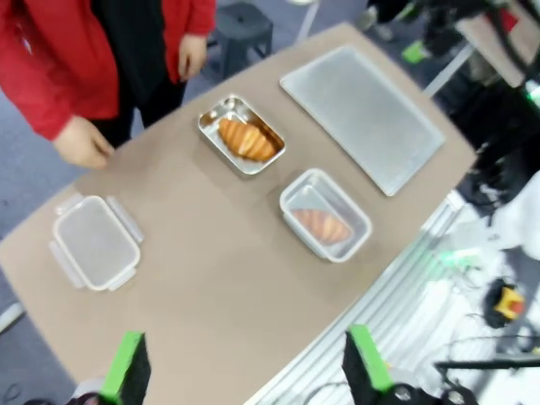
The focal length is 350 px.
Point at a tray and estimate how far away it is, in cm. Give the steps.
Location: (232, 107)
Edges: (215, 104), (267, 165)
Apparent span = √((267 - 215)² + (165 - 104)²) = 80 px
Actual span ≈ 18.4 cm
Distance from the camera = focal length × actual span / apparent span = 350 × 18.4 / 80 = 80.5 cm
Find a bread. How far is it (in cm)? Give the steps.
Location: (243, 139)
Edges: (219, 134), (274, 147)
Apparent span = √((274 - 219)² + (147 - 134)²) = 57 px
Actual span ≈ 12.7 cm
Distance from the camera = focal length × actual span / apparent span = 350 × 12.7 / 57 = 78.0 cm
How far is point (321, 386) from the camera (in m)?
0.817
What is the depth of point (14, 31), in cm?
42.0
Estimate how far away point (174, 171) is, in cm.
75.3
